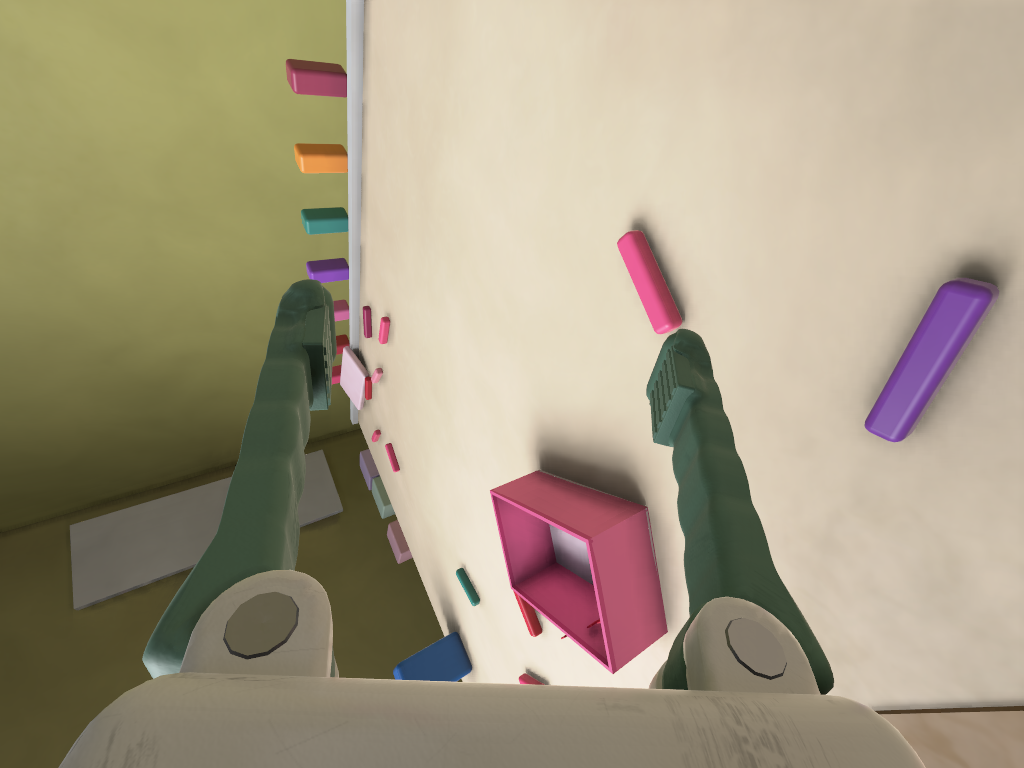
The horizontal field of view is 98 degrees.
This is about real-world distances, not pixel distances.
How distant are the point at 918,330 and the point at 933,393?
3.8 centimetres

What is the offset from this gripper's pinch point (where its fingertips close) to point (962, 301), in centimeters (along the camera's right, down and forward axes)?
(23.9, -2.6, 5.5)

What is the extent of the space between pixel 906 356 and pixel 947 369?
0.062 ft

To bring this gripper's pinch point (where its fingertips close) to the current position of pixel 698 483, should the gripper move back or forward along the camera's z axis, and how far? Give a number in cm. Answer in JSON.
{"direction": "back", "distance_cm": 6.1}

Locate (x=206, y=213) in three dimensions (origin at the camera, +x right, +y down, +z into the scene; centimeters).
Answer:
(-106.3, -59.3, 154.2)

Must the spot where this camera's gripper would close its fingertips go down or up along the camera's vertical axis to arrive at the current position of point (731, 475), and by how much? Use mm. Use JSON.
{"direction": "down", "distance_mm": 40}

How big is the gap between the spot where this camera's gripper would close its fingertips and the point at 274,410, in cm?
9.1

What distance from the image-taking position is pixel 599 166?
1.452ft

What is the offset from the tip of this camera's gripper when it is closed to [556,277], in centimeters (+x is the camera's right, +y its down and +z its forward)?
(5.9, -11.3, 36.6)

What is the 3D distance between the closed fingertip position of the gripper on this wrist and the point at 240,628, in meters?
0.129

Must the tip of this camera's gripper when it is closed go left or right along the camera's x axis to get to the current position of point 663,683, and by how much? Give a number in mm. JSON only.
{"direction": "right", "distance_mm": 33}

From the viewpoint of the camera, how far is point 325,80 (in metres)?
0.961

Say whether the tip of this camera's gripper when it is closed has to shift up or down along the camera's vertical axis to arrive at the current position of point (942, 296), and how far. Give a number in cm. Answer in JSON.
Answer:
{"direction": "up", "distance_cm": 3.0}

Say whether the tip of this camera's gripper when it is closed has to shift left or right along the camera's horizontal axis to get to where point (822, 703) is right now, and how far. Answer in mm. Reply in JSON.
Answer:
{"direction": "right", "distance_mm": 45}

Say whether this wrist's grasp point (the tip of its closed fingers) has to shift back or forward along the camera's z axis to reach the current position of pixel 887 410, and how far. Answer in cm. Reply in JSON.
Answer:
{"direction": "forward", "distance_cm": 9.4}

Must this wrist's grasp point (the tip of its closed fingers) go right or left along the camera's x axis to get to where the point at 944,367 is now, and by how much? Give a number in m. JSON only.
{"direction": "right", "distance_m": 0.243}

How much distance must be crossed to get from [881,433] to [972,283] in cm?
9.5

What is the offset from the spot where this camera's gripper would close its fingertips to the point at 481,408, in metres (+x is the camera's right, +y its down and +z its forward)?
(-0.052, 0.062, 0.644)

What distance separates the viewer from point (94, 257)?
4.861 ft

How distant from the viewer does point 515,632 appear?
954mm
